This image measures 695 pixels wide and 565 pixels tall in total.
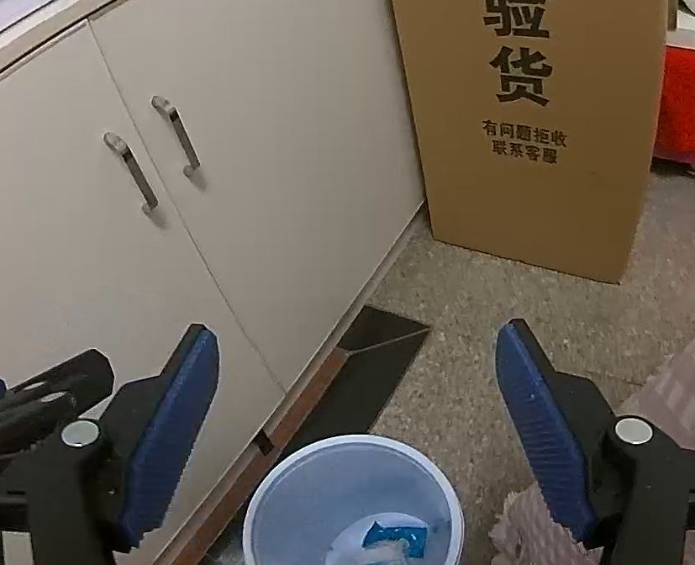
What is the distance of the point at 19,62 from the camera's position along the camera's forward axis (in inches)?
14.37

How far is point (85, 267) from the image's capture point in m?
0.499

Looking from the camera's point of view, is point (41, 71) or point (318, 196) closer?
point (41, 71)

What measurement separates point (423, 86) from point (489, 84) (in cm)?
12.9

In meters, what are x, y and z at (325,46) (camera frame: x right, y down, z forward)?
(-0.034, -0.347, 0.711)

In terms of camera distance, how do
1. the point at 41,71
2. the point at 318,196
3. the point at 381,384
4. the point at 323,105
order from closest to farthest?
the point at 41,71 < the point at 323,105 < the point at 318,196 < the point at 381,384

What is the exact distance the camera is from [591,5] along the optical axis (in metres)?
0.599

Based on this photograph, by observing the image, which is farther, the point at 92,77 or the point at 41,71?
the point at 92,77

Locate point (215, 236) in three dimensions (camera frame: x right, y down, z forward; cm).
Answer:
(-16.9, -5.6, 64.8)

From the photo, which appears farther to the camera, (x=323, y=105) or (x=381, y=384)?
(x=381, y=384)

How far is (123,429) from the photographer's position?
0.270 feet

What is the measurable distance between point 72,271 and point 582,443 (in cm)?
52.3

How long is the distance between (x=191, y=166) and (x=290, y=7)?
262 mm

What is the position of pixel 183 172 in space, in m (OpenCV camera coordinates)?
(-0.192, -0.124, 0.574)

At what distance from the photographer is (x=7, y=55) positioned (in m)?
0.353

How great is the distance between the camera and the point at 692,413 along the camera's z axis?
0.164 meters

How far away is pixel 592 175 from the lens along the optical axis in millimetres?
818

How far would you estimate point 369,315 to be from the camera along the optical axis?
42.12 inches

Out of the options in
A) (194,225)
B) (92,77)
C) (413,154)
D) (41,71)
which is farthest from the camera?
(413,154)

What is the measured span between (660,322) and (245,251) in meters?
0.775

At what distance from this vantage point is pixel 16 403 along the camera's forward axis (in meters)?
0.114

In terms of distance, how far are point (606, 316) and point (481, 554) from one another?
0.509 metres

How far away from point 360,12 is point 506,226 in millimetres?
511
